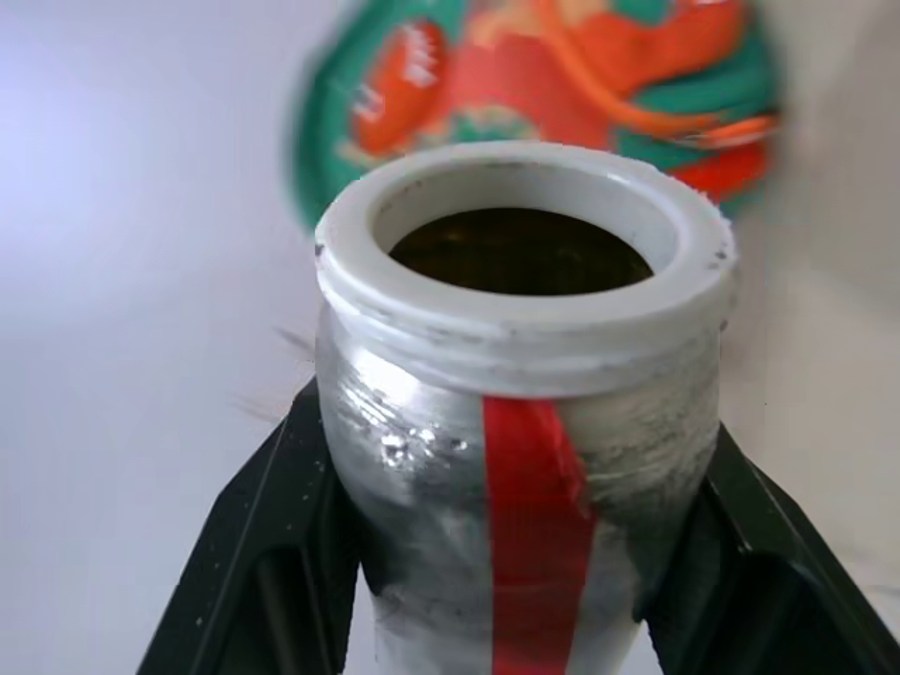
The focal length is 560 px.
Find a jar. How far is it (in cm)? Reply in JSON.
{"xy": [525, 421], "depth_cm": 5.3}
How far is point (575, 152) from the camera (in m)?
0.07
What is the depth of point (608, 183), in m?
0.07
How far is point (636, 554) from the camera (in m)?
0.06
